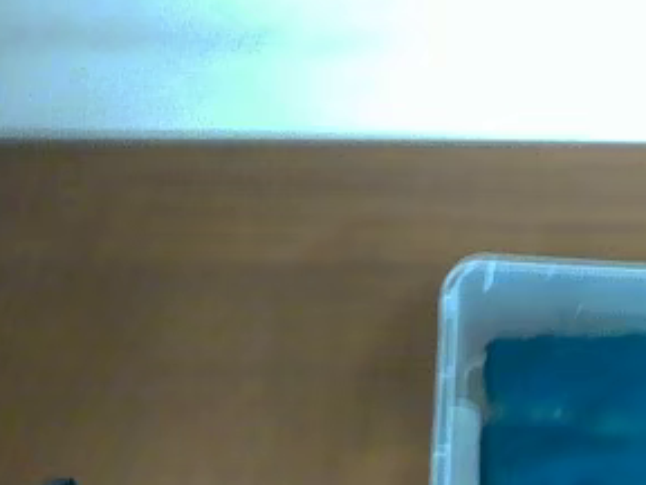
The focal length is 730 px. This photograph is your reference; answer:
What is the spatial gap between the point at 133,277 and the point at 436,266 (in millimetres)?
276

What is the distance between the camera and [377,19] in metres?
0.63

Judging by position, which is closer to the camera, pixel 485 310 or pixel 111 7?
pixel 485 310

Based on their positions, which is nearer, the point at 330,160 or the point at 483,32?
the point at 483,32

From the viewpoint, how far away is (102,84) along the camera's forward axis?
74.5cm

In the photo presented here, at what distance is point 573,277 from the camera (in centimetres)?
49.1

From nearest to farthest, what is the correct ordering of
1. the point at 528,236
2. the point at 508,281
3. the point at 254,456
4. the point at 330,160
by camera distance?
the point at 508,281
the point at 254,456
the point at 528,236
the point at 330,160

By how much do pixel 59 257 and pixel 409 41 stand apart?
380mm

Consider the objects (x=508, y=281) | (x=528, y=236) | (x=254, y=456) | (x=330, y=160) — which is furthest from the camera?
(x=330, y=160)

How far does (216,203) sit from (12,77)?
8.85 inches

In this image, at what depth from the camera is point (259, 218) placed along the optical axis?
71.7 cm

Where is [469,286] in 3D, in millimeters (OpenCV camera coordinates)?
(103, 31, 499)

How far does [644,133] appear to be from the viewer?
69.8cm

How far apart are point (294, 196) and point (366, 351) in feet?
0.60

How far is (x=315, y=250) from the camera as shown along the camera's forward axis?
0.69m

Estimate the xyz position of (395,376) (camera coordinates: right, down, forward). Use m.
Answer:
(0.062, 0.111, 0.604)

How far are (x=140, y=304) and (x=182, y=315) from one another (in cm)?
4.2

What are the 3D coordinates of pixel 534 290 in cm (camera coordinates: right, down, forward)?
(15.2, 3.5, 50.5)

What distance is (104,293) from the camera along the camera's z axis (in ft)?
2.28

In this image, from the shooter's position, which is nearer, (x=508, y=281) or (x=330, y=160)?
(x=508, y=281)

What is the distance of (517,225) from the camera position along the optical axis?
2.194ft

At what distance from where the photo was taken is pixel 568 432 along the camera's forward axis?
0.43 meters

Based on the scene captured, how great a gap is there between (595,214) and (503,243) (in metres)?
0.10
